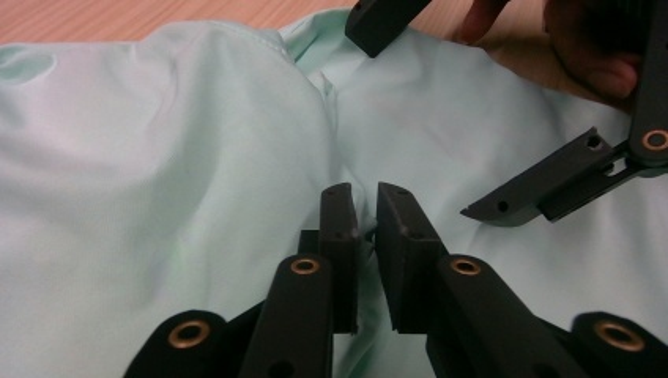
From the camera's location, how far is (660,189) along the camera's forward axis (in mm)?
125

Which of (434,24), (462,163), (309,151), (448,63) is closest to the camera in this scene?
(309,151)

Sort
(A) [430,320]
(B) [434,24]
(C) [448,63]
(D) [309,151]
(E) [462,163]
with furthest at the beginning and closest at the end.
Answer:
(B) [434,24]
(C) [448,63]
(E) [462,163]
(D) [309,151]
(A) [430,320]

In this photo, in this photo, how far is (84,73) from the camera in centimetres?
10.9

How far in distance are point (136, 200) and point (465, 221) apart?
0.101 meters

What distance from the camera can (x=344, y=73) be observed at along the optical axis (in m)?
0.154

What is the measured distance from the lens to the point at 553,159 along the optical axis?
94mm

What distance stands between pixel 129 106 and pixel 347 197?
0.069m

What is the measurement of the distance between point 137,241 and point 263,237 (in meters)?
0.030

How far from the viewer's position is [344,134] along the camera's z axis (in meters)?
0.129

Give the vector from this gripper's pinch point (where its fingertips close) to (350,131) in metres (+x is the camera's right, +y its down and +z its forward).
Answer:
(0.002, -0.017, 0.023)

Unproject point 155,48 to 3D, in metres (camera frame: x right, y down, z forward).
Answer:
(-0.058, -0.045, 0.109)

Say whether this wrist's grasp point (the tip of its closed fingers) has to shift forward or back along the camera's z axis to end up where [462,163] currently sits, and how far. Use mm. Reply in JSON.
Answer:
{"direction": "forward", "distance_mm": 22}

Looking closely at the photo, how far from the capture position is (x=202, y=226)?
0.087 m

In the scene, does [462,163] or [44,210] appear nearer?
[44,210]

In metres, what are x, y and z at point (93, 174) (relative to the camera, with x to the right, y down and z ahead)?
(-0.061, -0.004, 0.087)

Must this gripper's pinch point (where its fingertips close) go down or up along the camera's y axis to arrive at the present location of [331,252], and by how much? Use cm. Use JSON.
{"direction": "down", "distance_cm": 1.8}

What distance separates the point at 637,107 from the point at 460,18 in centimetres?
11.4

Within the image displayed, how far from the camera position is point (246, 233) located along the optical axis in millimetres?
87

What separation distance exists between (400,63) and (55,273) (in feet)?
0.467

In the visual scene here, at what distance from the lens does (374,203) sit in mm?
102

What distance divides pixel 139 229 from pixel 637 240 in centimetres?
15.7

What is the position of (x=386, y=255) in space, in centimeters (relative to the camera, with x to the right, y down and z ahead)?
(1.3, 1.7, 8.5)

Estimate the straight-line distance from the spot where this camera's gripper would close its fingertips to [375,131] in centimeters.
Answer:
3.3

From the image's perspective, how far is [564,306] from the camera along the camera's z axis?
0.095 metres

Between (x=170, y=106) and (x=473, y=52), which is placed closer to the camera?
(x=170, y=106)
